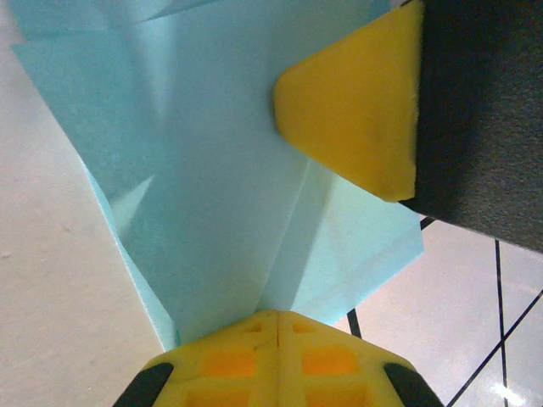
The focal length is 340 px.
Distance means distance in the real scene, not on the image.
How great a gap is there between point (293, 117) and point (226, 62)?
2.0cm

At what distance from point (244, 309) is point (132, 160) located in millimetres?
48

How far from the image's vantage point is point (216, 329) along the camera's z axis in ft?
0.281

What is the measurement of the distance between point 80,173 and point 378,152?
57mm

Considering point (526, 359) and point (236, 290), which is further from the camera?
point (526, 359)

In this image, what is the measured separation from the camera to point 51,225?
0.206ft

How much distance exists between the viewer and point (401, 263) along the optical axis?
0.410 feet

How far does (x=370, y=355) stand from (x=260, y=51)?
0.073 meters

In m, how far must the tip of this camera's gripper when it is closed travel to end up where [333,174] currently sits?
0.047

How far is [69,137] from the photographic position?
0.206ft

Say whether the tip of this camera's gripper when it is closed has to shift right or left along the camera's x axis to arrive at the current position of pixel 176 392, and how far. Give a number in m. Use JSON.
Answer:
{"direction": "left", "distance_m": 0.017}

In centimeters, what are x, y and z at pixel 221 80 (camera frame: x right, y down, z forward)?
(-1.1, -2.9, 7.7)

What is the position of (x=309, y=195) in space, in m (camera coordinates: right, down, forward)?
(0.011, -0.003, 0.096)

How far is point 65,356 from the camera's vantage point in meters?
0.067

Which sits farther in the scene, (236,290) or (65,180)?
(236,290)

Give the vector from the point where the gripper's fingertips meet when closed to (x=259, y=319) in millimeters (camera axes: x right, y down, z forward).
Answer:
(-4, -6, -10)

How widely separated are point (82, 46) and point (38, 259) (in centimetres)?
4.1

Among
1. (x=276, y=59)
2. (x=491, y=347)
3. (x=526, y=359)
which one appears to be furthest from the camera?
(x=526, y=359)

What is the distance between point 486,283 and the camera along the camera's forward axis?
0.548 feet

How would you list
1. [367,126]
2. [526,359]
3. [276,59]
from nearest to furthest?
1. [367,126]
2. [276,59]
3. [526,359]

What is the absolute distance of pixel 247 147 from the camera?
0.083 metres

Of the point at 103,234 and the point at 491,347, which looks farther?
the point at 491,347

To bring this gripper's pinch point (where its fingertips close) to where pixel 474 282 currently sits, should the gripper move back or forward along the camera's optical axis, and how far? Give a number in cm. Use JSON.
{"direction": "forward", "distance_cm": 6.6}

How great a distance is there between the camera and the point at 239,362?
7.3 cm

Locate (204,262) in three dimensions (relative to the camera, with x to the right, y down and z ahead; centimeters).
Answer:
(-1.6, 1.4, 8.1)

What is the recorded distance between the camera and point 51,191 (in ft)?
0.204

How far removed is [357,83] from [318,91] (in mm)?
11
